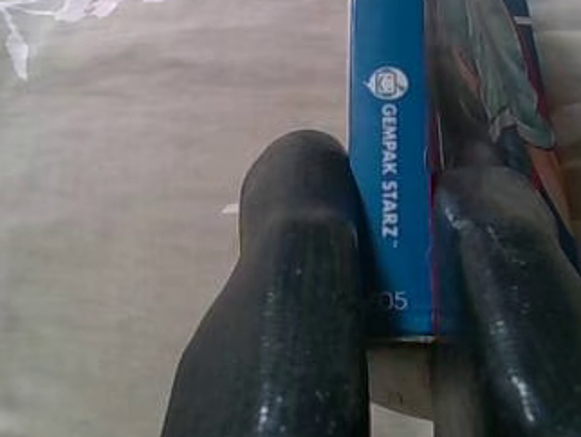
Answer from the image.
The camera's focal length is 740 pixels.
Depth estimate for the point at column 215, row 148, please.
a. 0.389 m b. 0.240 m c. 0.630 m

b.

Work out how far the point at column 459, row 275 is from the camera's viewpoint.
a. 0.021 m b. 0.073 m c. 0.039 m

b.

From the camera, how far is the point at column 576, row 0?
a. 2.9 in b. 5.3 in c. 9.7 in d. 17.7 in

c.

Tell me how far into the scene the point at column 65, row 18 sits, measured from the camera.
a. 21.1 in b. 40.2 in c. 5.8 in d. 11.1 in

d.

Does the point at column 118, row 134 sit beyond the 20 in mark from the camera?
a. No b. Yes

a.

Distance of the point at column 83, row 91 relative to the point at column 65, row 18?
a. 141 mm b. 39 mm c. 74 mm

b.

